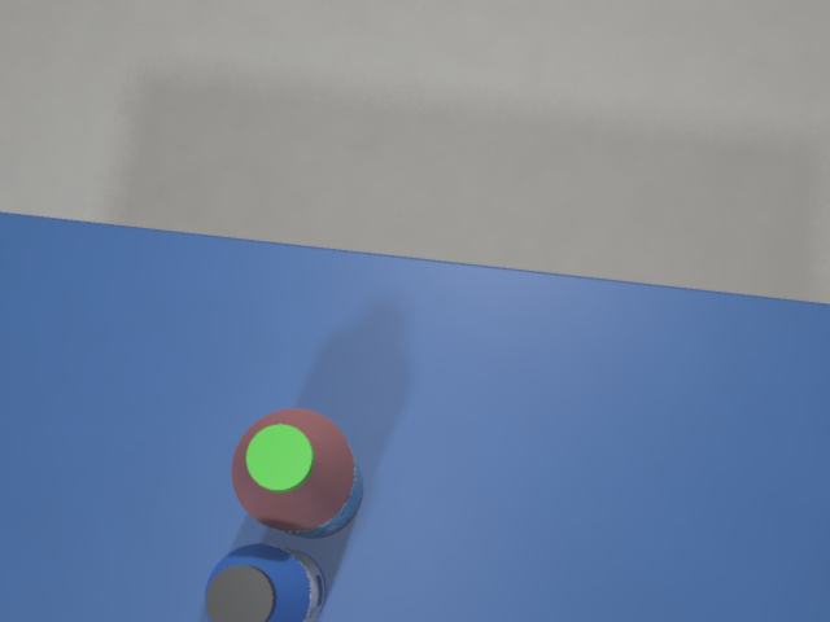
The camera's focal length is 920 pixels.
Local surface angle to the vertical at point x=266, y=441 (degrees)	90
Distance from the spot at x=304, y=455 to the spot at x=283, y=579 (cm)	6.7
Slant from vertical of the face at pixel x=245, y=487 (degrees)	29
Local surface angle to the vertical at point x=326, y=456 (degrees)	29
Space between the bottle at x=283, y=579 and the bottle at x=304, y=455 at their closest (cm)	0.8
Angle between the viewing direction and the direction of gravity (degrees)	16
